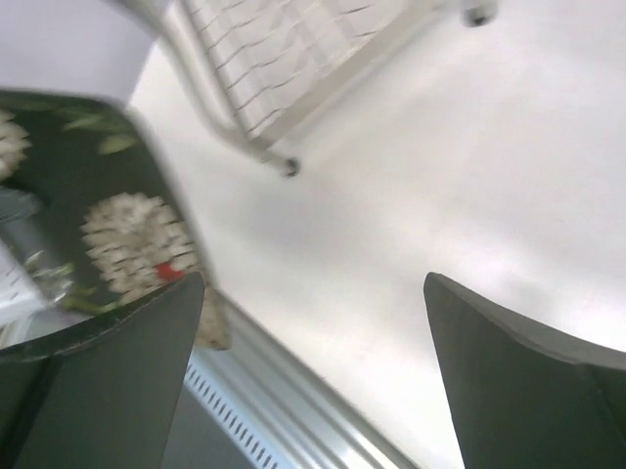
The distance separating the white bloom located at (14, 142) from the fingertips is 8 in.
